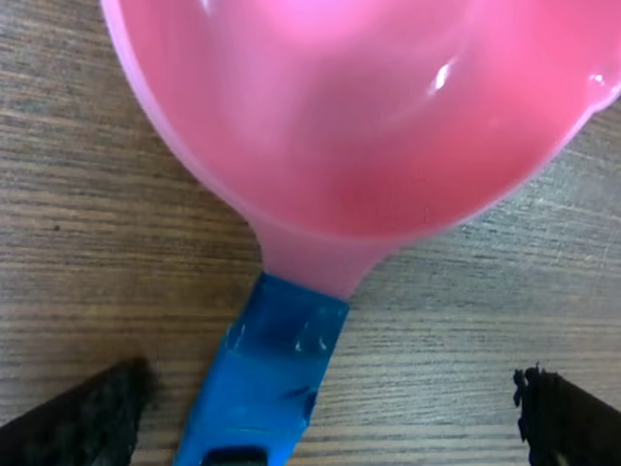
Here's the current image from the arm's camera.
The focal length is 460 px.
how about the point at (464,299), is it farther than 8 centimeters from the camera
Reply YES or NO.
YES
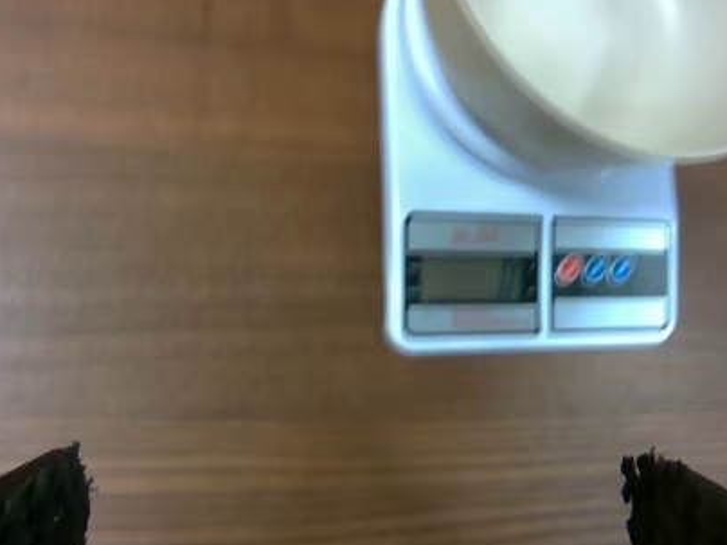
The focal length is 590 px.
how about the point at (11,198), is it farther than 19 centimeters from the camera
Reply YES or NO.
YES
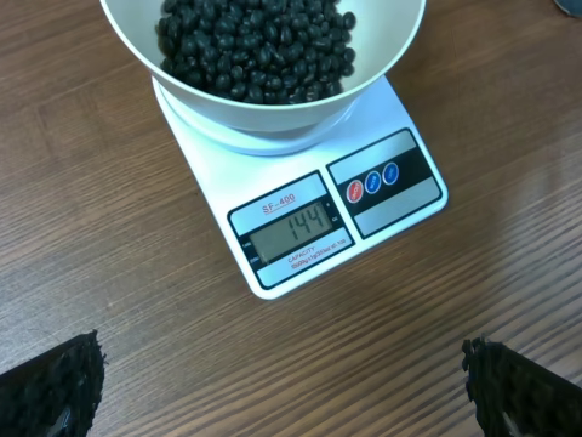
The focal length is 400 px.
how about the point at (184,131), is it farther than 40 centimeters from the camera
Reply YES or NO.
NO
